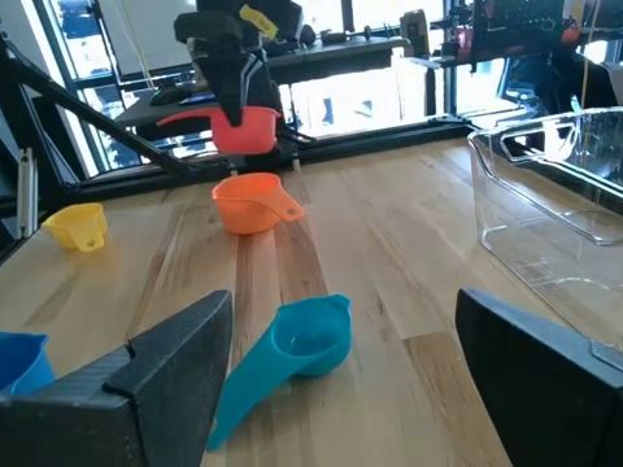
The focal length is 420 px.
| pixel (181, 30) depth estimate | 374 mm |
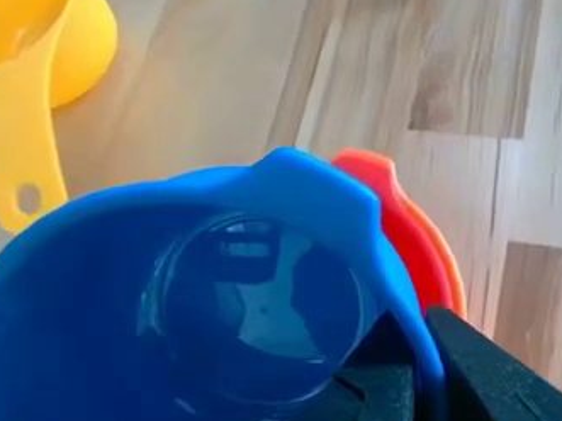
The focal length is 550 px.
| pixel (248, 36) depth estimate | 257 mm |
